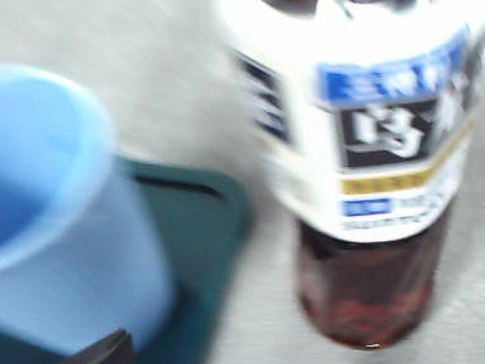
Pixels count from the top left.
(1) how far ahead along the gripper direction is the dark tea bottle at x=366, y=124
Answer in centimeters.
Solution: Approximately 1.9 centimeters.
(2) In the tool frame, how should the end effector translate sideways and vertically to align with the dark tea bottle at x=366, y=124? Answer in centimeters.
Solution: 0.8 centimeters right, 4.5 centimeters up.
